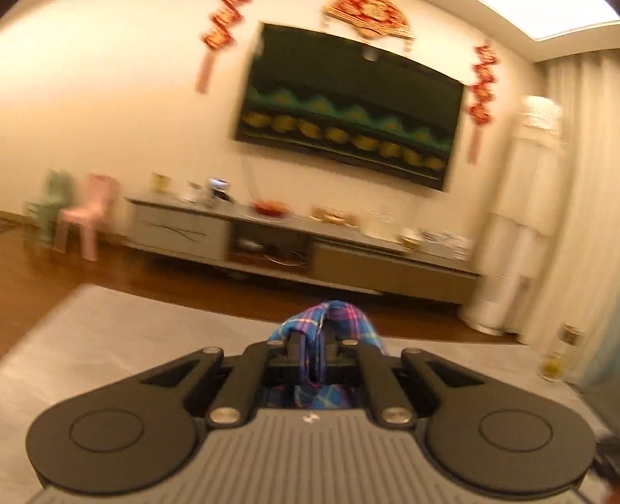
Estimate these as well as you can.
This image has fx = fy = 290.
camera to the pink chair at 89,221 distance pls 1.55 metres or so.
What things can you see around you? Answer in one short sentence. I can see a plaid cloth, a pale tabletop, a long low cabinet, a wall-mounted TV, two small chairs, red hanging decorations, curtains and a tall white covered object.
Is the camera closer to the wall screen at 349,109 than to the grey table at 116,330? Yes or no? No
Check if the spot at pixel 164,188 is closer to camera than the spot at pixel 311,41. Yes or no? No
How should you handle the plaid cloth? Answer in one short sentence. Grip it gently and lift it slowly so it doesn't snag or get pulled out of shape.
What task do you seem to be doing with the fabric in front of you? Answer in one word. Folding
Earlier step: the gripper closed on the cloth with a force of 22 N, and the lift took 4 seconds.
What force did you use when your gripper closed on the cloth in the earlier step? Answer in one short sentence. I closed my gripper on the cloth with a force of 22 N.
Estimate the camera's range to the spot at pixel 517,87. Roughly 1.64 metres from the viewpoint.
